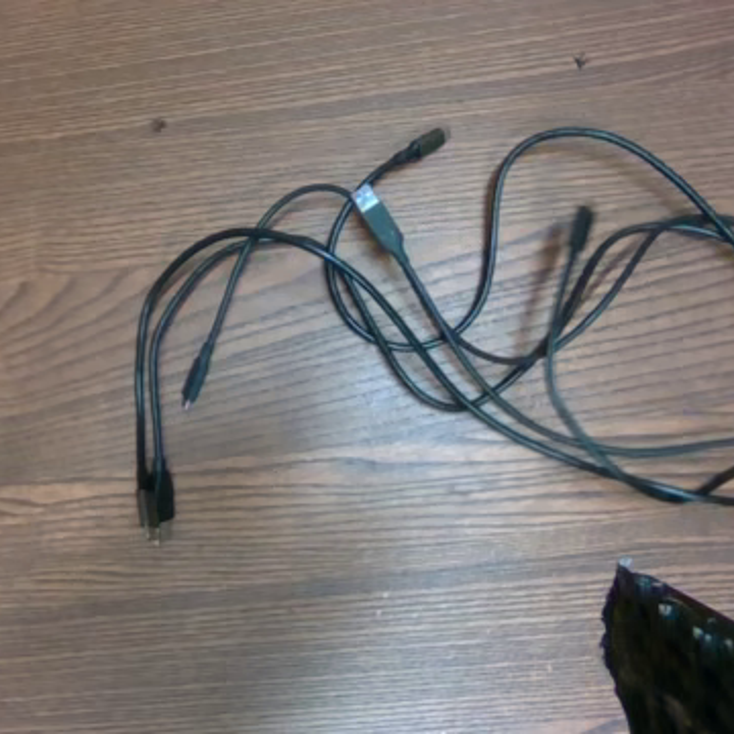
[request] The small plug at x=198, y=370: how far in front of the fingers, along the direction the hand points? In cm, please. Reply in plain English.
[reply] In the gripper's forward direction, the gap from the tips to the small plug at x=198, y=370 measures 28.1 centimeters.
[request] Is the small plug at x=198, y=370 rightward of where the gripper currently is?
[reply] no
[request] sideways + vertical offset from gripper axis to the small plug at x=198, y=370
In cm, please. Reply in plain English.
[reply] Aligning the claw with the small plug at x=198, y=370 in the gripper frame takes 5.6 centimeters to the left and 10.1 centimeters down.
